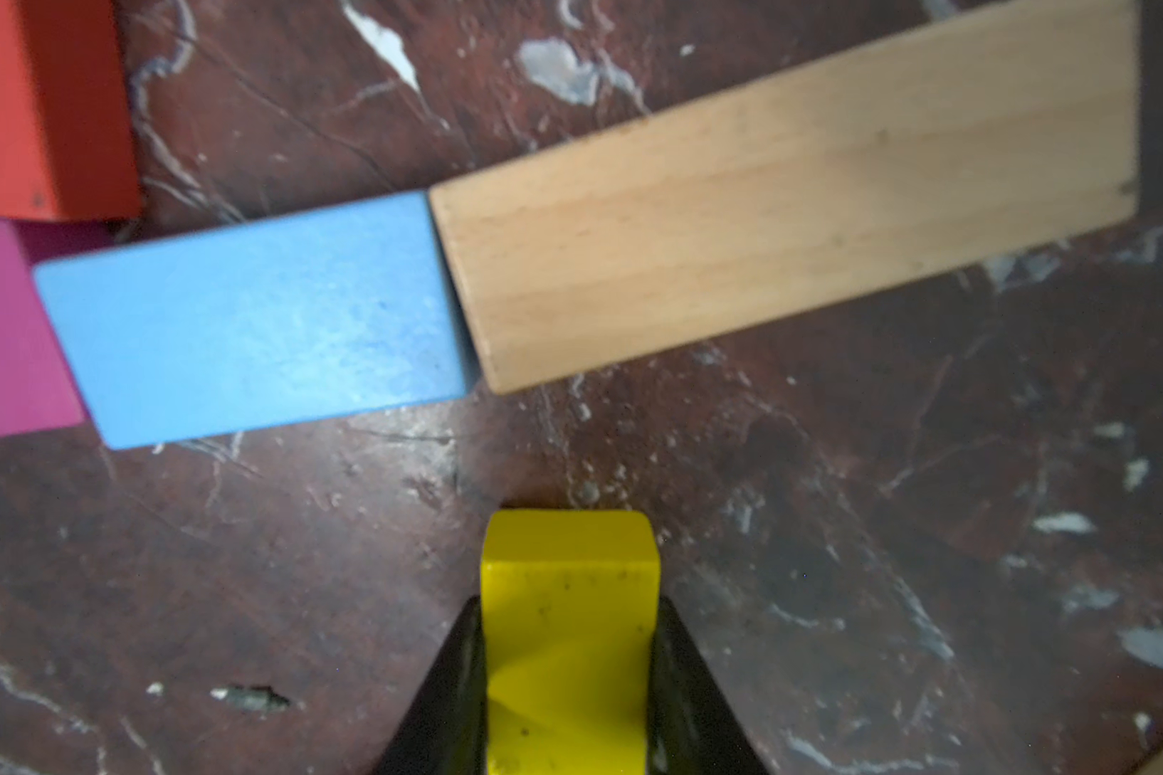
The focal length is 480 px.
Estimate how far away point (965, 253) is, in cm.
6.5
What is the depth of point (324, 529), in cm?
9.7
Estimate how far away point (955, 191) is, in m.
0.063
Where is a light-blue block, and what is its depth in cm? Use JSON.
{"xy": [297, 317], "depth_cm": 7.0}
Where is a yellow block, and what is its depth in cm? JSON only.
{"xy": [568, 566], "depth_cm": 7.8}
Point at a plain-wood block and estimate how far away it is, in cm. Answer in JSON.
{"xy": [942, 148], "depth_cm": 6.2}
